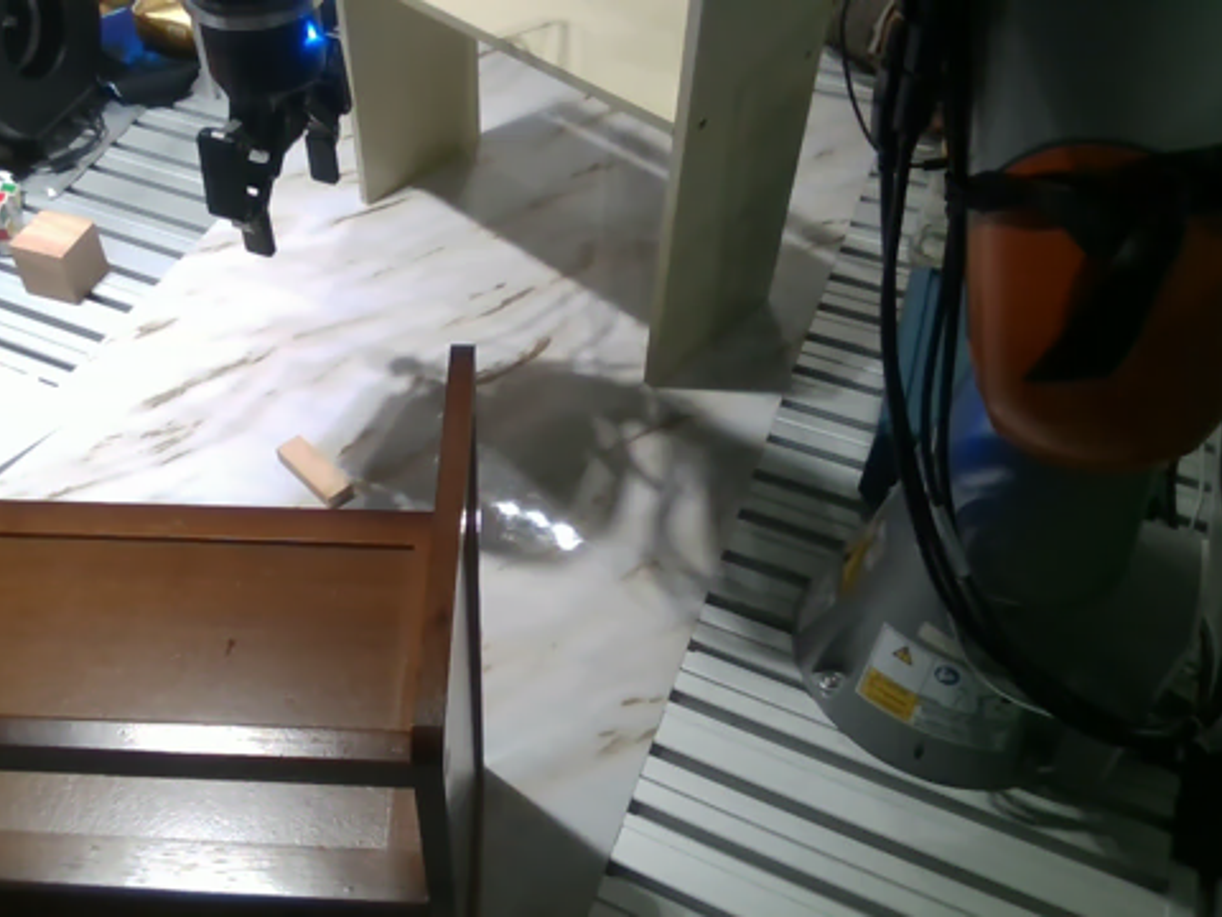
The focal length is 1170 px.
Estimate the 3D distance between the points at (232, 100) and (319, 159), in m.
0.12
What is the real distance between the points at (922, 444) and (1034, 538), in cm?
8.3
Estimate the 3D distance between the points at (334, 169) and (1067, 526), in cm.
53.4
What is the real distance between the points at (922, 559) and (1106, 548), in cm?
9.5
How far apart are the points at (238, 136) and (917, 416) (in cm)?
45.2
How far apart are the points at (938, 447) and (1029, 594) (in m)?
0.10
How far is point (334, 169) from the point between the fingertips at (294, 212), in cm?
4.6
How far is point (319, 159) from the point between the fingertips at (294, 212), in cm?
4.7
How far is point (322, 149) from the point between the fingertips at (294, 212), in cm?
5.1
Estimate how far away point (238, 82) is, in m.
0.73
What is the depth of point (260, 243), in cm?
80.1
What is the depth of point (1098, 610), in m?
0.67
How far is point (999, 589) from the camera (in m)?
0.67
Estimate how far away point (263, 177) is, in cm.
76.8
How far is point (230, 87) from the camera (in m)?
0.73
